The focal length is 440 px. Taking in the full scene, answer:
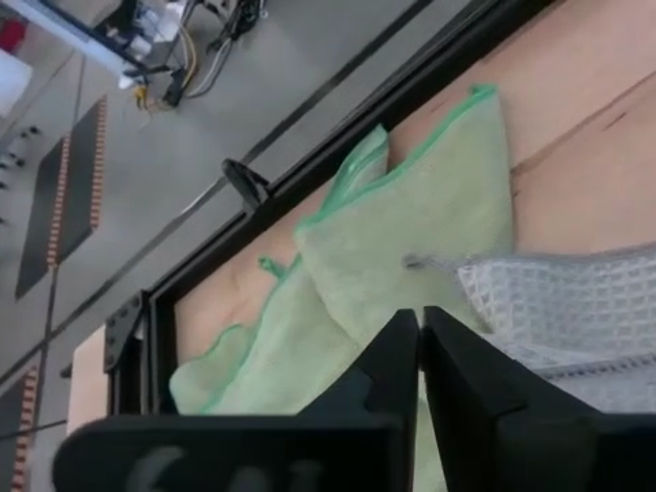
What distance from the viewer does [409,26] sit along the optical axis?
1664 mm

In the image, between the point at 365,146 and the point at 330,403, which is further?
the point at 365,146

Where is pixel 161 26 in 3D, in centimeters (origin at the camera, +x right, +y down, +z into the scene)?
(-101.2, -135.1, 284.4)

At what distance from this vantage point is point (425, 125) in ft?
1.046

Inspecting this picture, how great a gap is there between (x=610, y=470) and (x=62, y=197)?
12.803 ft

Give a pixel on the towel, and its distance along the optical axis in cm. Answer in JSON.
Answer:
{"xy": [479, 290], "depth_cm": 22.8}

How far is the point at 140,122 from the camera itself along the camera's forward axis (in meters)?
3.011

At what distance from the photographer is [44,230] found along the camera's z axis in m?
3.403

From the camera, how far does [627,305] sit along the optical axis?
0.643ft

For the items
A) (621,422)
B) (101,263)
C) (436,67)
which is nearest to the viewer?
(621,422)

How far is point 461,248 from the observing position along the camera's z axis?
246 mm

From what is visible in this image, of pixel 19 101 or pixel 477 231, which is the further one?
pixel 19 101

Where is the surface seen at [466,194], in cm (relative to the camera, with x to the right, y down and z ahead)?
(8.2, -3.0, 25.4)

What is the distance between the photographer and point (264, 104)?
2.127 metres

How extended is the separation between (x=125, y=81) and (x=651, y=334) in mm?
3693

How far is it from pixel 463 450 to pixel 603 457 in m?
0.040

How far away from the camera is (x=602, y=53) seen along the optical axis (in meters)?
0.248

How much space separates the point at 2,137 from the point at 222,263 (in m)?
5.327
